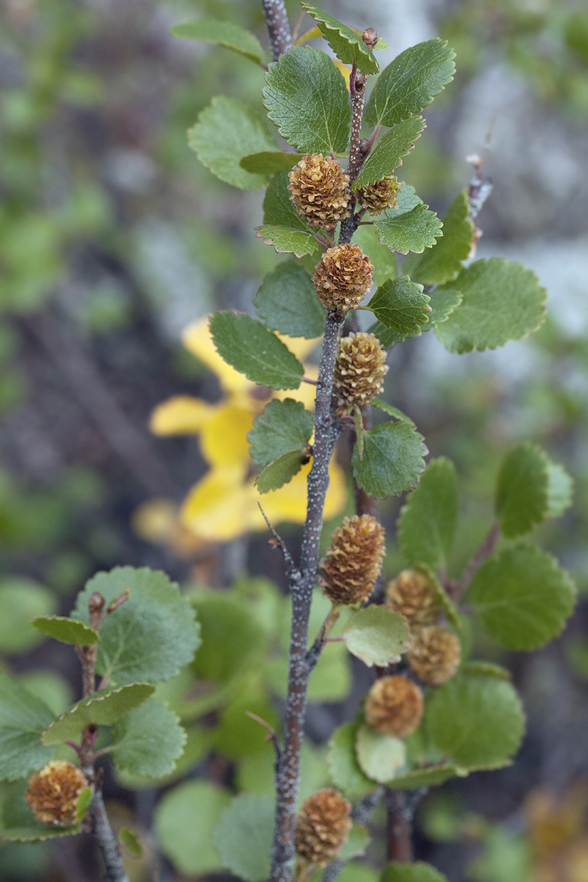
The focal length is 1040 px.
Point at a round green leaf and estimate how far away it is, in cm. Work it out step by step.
Location: (141, 625)
Endpoints: (111, 570), (169, 678)
Size in pixels = √((169 - 111)² + (678 - 570)²) = 123 px
Actual size ≈ 1.8 cm
Distance = focal length × actual size / size in pixels = 1040 × 1.8 / 123 = 15.2 cm
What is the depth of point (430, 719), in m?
0.166
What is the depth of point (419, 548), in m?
0.168
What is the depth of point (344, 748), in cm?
15.6
